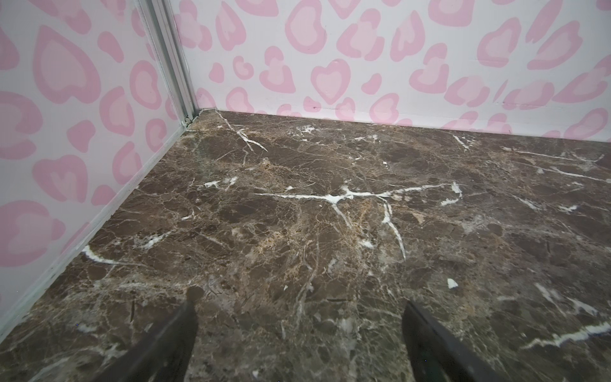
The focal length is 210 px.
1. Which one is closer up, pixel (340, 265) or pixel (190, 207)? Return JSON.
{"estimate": "pixel (340, 265)"}
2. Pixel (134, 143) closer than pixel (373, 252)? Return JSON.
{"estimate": false}
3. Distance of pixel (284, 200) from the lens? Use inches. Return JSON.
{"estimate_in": 10.6}
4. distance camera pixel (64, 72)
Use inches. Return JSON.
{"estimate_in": 9.8}
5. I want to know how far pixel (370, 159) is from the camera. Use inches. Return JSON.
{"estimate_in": 13.1}
